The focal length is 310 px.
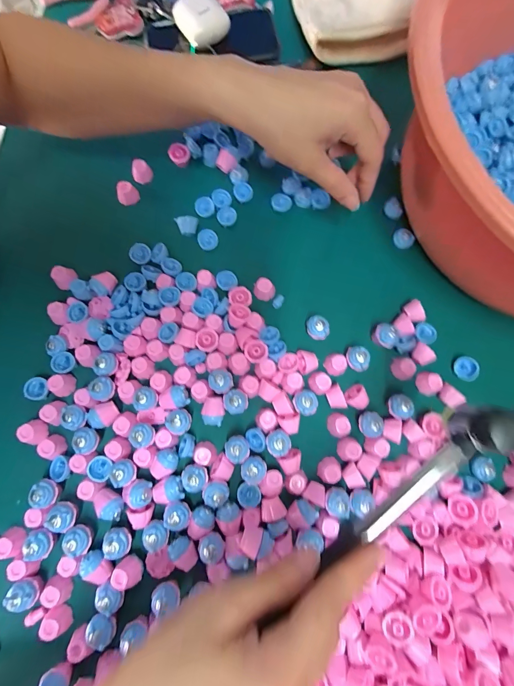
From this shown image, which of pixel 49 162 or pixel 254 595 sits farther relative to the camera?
pixel 49 162

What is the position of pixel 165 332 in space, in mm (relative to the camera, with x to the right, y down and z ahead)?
(-84, -9, 285)

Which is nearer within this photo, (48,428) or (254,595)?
(254,595)

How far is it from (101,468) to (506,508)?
338 mm

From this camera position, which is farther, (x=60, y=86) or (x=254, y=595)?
(x=60, y=86)

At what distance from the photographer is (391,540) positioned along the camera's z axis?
248 millimetres

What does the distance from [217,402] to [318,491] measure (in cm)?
11.0

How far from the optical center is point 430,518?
255 mm

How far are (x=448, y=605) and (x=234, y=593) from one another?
178mm

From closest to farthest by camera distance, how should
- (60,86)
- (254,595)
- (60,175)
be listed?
(254,595) < (60,86) < (60,175)

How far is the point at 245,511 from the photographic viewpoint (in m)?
0.25

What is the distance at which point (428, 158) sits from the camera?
23.6 centimetres

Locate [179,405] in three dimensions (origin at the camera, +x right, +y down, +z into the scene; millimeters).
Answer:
(-66, 53, 265)

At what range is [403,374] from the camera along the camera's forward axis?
0.28 meters

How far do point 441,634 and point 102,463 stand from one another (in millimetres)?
286

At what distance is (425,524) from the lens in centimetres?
25.4

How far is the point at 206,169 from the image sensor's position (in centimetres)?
33.0

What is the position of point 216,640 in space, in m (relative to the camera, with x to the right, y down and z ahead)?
(-0.019, 0.138, 0.144)

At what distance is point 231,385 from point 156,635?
162mm

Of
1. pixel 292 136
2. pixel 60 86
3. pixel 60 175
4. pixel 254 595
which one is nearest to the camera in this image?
pixel 254 595

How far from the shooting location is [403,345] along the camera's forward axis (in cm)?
28.5

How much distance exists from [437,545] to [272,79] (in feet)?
1.20

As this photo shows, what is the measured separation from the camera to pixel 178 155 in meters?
0.32
